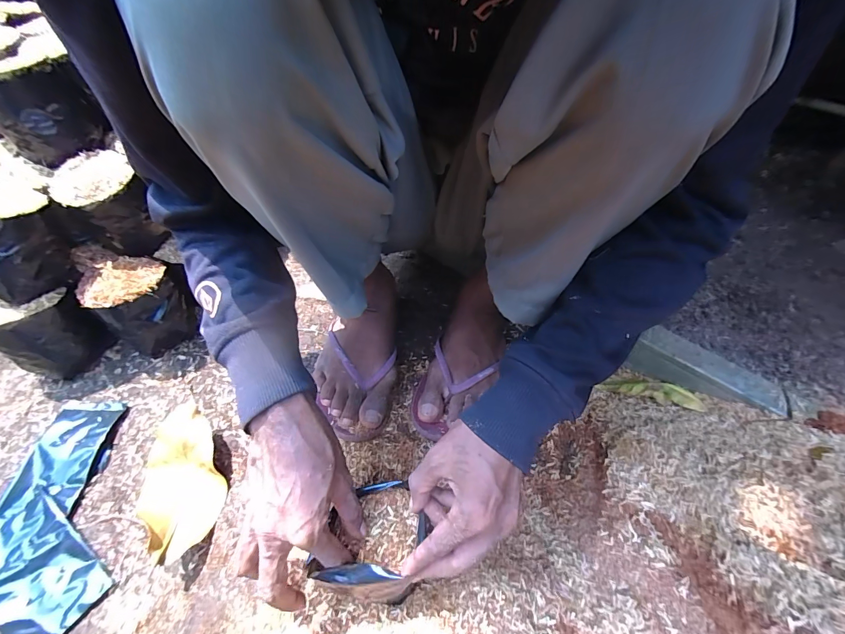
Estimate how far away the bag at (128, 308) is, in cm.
50.9
